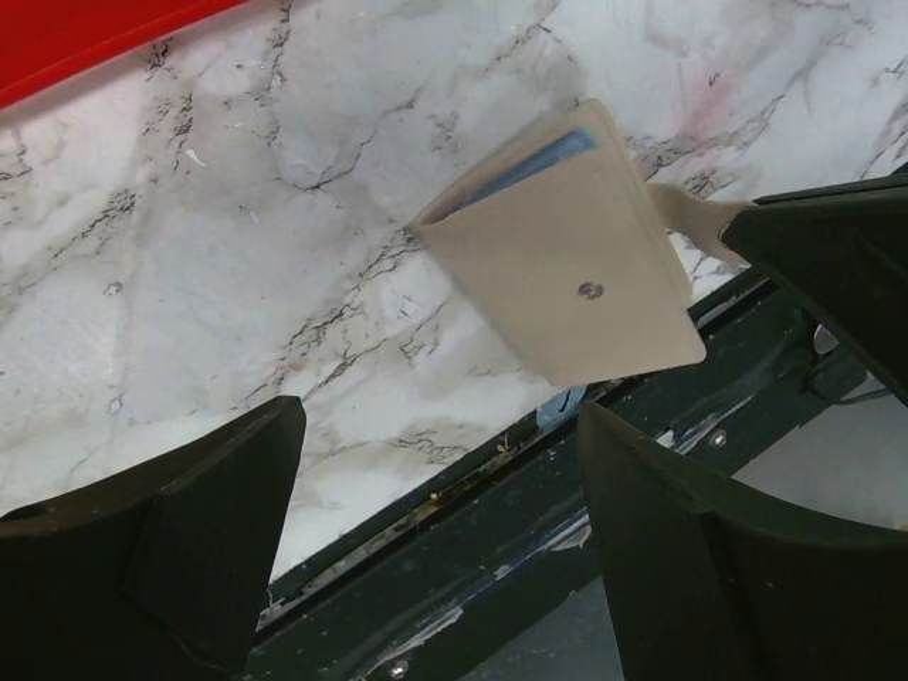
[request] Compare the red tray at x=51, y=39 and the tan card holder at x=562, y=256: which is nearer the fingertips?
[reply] The tan card holder.
